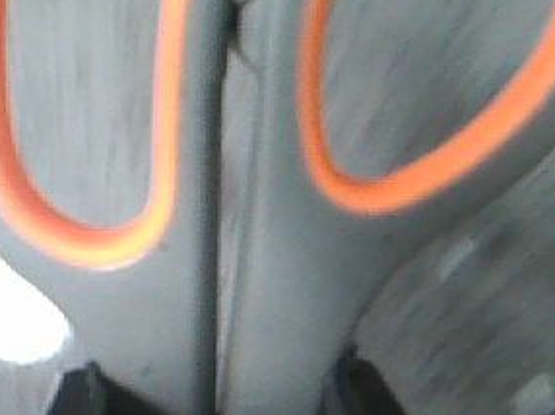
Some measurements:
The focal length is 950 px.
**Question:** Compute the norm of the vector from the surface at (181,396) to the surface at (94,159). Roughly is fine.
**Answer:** About 3 in apart.

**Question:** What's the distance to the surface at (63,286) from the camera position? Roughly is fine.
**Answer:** 4 in from the camera.

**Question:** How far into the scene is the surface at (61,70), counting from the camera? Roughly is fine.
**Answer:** The surface at (61,70) sits about 7 in away.

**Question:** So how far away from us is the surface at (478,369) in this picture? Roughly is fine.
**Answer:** Roughly 7 in from the viewpoint.

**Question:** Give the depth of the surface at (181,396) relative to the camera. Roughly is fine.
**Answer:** Estimated at 4 in.

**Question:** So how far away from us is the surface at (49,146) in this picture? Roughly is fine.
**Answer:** Close to 7 in.

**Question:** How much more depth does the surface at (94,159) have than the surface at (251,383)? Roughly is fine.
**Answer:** Looks like 3 in.

